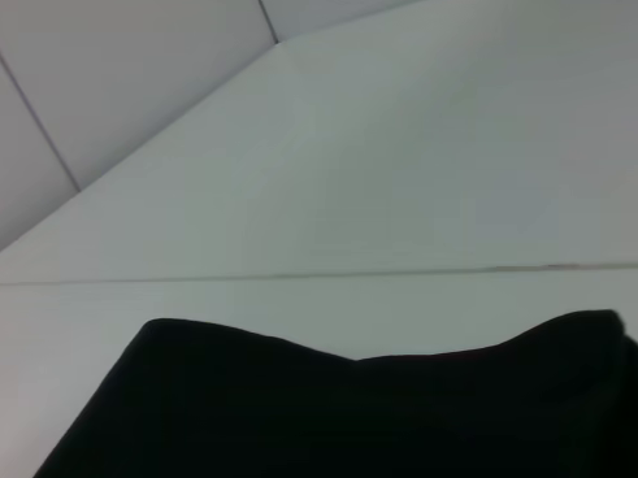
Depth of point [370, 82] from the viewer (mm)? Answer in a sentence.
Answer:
From the viewpoint of this photo, point [370, 82] is 792 mm away.
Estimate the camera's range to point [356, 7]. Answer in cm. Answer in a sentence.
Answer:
From where the picture was taken, point [356, 7] is about 105.0 cm away.
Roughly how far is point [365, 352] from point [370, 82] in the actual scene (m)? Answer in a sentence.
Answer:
The estimated distance from point [370, 82] to point [365, 352] is 0.462 m.
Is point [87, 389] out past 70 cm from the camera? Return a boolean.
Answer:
False
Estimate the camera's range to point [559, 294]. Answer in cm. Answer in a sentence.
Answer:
The range from the camera to point [559, 294] is 36.3 cm.
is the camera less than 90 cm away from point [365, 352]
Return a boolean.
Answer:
True
